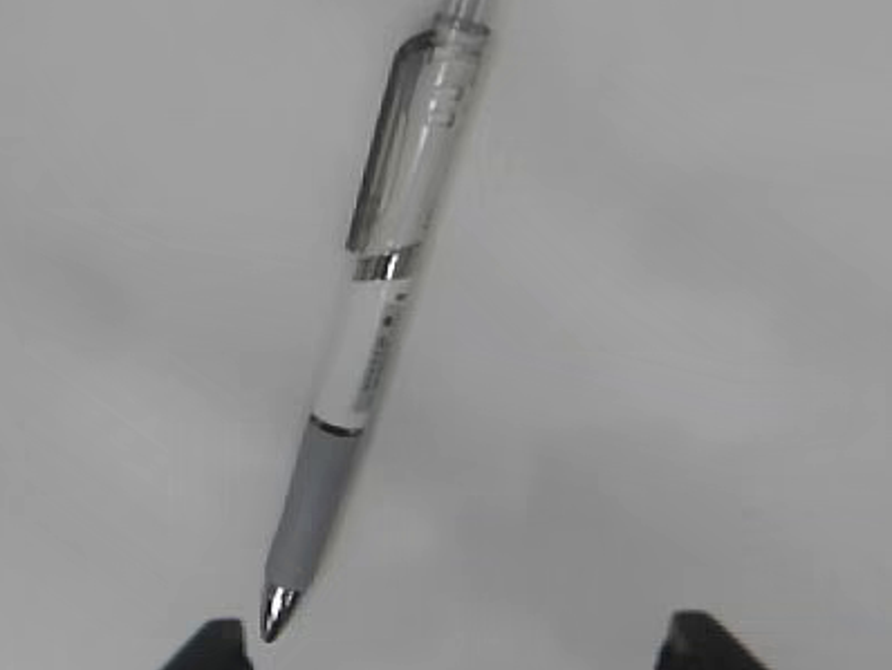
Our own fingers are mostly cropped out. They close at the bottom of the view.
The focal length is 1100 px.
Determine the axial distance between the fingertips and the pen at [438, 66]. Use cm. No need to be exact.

The along-axis distance from the fingertips to the pen at [438, 66] works out to 13 cm.

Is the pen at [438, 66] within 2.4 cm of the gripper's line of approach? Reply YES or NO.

NO

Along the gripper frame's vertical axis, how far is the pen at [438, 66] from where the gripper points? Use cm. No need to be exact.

The up/down offset of the pen at [438, 66] from the tool axis, in the gripper's frame, is 5 cm up.

